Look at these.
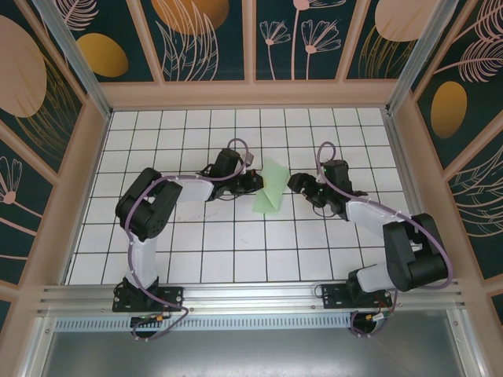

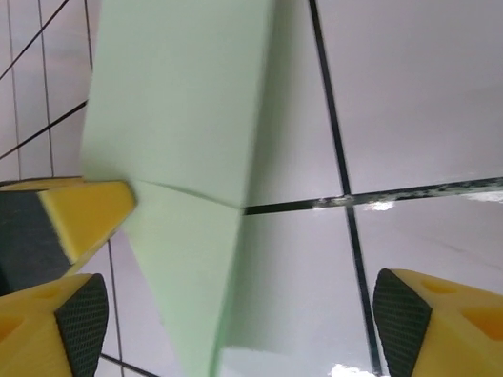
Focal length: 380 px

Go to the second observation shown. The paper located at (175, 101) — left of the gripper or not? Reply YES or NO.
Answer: YES.
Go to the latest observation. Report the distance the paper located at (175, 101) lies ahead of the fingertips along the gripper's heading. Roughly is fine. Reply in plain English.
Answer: Estimated 12 cm.
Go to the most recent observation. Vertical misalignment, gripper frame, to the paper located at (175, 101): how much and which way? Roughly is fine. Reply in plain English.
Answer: Around 1 cm up, I think.
